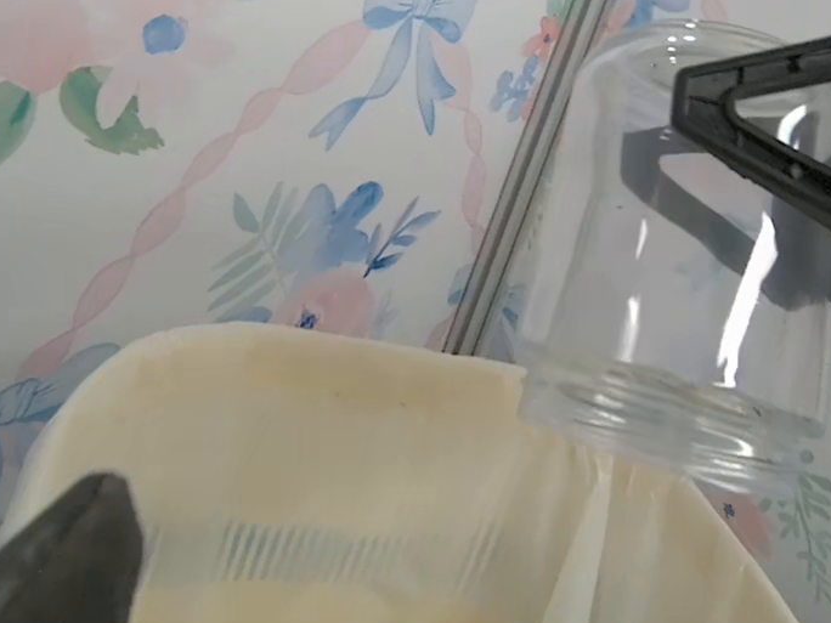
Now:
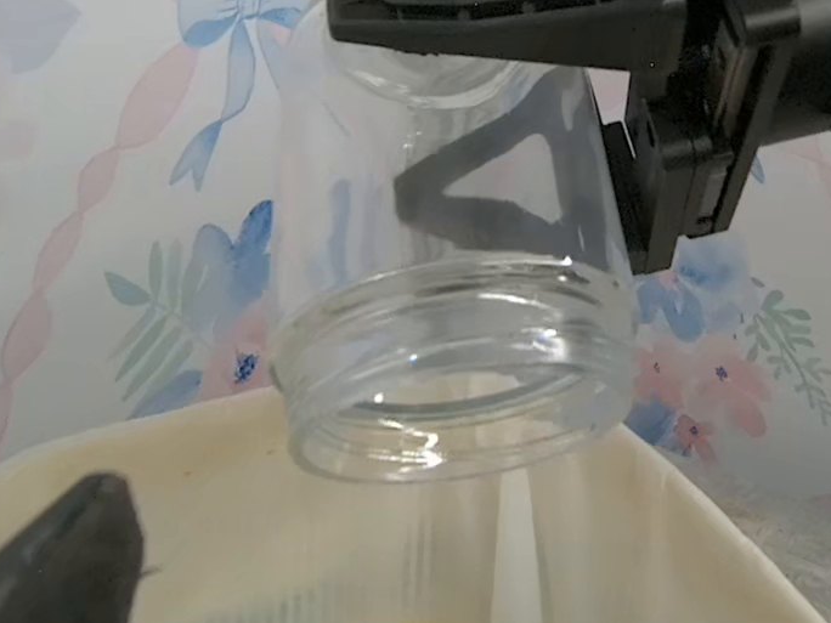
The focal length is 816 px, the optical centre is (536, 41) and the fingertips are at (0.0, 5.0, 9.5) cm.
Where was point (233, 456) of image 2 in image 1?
[377, 398]
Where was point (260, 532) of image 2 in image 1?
[371, 472]
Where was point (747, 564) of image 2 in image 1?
out of view
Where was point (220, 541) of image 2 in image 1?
[339, 465]
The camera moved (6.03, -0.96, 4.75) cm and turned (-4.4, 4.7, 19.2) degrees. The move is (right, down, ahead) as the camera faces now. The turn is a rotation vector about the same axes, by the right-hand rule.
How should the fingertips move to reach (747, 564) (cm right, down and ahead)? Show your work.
In image 1: out of view, so can't triangulate
Depth ~ 24.2 cm
Right of the camera ~ 6.3 cm
Down from the camera ~ 14.5 cm
From the fingertips = (right, down, depth) - fingertips = (6.3, 14.5, 24.2) - (0.0, 5.0, 9.5) = (6.3, 9.5, 14.7) cm
Would the fingertips close on that exact spot? no
